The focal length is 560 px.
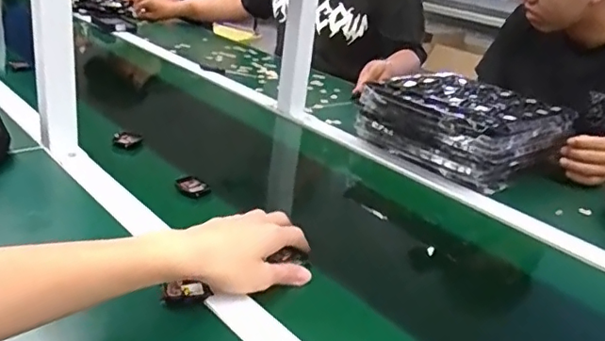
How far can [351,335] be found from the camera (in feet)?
1.899

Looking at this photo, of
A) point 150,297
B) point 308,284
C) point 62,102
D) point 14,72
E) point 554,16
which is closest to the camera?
point 150,297

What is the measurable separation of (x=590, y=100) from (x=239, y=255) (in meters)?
0.920

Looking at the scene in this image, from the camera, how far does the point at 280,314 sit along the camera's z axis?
0.600 meters

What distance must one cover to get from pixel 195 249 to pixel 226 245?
3.5 cm

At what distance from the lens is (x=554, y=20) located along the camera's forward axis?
1.072 meters

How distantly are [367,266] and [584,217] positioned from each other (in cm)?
67.6

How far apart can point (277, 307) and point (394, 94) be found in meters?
0.489

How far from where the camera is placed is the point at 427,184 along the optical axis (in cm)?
88.6

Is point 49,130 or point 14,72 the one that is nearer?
point 49,130

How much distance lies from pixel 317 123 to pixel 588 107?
560 mm

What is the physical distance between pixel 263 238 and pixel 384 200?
49.2 cm

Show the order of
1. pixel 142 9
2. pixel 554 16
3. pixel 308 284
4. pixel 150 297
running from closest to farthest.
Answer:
1. pixel 150 297
2. pixel 308 284
3. pixel 554 16
4. pixel 142 9

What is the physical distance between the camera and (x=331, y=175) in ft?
4.882

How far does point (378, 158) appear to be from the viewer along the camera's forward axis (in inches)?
37.64

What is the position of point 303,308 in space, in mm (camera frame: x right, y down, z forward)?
(2, 148, 596)

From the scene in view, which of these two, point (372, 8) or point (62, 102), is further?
point (372, 8)

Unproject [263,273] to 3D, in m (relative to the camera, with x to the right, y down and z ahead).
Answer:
(-0.038, 0.099, 0.538)

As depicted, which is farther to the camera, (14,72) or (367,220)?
(367,220)

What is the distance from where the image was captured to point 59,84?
76.1cm

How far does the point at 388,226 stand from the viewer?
138.8 cm

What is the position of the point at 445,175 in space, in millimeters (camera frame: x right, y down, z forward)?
(226, 8, 883)

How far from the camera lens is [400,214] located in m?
0.975
